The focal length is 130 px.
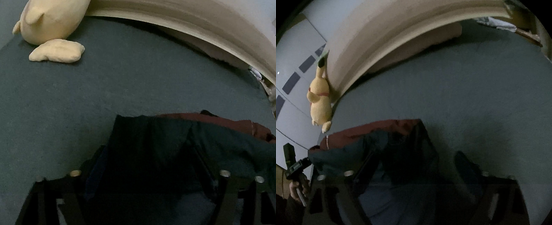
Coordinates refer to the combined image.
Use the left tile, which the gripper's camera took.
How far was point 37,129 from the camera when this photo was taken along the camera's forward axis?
0.460 ft

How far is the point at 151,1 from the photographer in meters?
0.285

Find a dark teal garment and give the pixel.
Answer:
(191, 148)

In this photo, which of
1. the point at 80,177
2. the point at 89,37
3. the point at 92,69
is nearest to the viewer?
the point at 80,177

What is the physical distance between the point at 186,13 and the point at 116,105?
1.174 ft

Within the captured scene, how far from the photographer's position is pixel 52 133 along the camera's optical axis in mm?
146

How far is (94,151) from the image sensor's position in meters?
0.154

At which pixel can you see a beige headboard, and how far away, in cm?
(191, 8), 28.1 cm

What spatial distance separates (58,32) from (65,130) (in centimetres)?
19.6

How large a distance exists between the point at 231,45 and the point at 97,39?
0.452 m

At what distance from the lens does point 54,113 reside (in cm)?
16.0

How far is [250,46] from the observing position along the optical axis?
315mm

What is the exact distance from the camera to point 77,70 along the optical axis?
210 millimetres

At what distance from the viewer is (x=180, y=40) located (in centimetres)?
41.4

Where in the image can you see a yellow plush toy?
(57,11)

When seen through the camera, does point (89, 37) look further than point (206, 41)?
No

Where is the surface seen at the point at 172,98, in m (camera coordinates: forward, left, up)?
(0.244, -0.066, 0.027)

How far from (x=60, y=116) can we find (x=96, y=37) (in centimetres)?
22.6

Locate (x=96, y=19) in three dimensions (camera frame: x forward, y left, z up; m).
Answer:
(0.337, 0.146, 0.304)

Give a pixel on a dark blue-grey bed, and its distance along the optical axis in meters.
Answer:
(84,94), 0.191 meters
